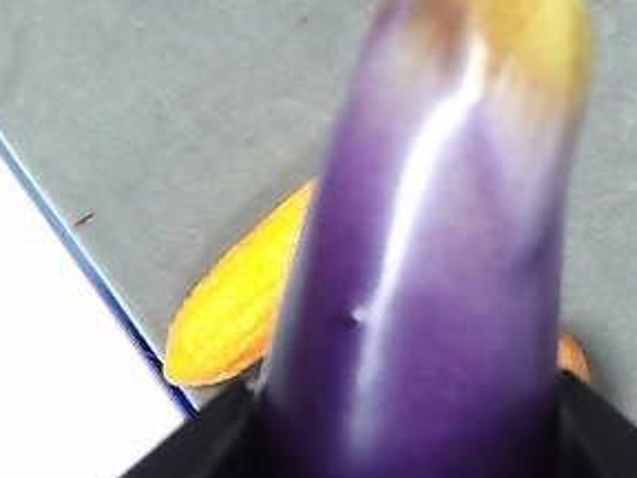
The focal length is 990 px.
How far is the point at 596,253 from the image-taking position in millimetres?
438

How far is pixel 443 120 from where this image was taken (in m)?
0.098

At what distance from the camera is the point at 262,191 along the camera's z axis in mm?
461

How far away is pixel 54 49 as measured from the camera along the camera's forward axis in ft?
1.614

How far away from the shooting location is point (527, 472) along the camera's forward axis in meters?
0.101

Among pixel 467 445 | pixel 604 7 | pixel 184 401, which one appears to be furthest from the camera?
pixel 604 7

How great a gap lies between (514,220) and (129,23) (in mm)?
424

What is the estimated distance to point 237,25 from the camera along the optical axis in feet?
1.597

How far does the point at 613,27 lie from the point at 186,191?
0.717 feet

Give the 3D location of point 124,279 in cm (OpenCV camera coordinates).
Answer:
(-8.6, 1.8, 45.4)

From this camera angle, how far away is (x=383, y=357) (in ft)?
0.318

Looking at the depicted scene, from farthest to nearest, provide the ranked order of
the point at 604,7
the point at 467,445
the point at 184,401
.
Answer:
1. the point at 604,7
2. the point at 184,401
3. the point at 467,445

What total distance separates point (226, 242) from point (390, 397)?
36.2 cm

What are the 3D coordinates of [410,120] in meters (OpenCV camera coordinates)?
(0.009, -0.012, 0.099)

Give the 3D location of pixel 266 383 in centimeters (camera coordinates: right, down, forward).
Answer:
(-0.6, 1.6, 11.1)

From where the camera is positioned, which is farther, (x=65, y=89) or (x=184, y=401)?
(x=65, y=89)

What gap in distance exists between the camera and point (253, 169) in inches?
18.29

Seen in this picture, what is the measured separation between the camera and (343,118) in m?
0.107

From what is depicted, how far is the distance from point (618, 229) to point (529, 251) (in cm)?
36.0

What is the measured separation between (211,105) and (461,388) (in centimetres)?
39.3

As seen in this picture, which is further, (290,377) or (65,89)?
(65,89)

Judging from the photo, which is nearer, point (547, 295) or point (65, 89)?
point (547, 295)
